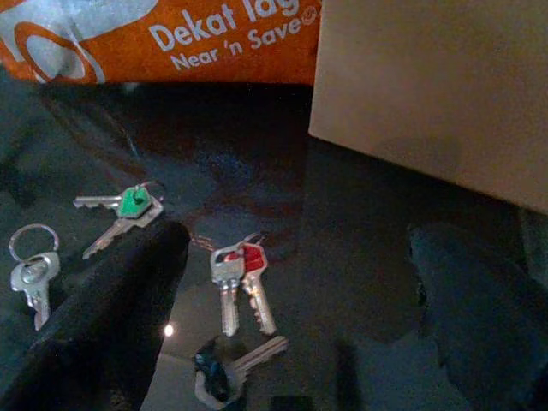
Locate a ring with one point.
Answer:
(53, 233)

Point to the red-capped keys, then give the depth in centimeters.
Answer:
[241, 273], 18.7 centimeters

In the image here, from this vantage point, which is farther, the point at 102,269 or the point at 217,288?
the point at 217,288

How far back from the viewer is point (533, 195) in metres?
0.196

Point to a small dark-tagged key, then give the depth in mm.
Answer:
(231, 369), 167 mm

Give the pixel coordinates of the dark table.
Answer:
[360, 258]

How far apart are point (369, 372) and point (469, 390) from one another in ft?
0.336

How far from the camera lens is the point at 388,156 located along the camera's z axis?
22.3 cm

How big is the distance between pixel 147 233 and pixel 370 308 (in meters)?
0.134

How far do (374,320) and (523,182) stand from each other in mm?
114

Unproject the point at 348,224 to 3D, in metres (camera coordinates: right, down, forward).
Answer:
(0.045, 0.014, 0.209)

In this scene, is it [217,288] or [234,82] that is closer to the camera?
[217,288]

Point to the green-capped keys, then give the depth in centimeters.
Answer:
[125, 208], 21.3 centimeters

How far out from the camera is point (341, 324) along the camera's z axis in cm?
17.8

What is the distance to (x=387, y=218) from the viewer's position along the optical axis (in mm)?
210

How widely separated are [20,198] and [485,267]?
26.6cm

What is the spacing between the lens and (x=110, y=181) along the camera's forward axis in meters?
0.233

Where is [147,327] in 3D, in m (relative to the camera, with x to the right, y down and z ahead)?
(-0.026, 0.026, 0.072)

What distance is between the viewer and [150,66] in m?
0.243

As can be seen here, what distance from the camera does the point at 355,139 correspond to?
22.6 centimetres

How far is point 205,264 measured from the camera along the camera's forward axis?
19.7 centimetres

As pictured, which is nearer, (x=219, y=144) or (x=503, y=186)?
(x=503, y=186)
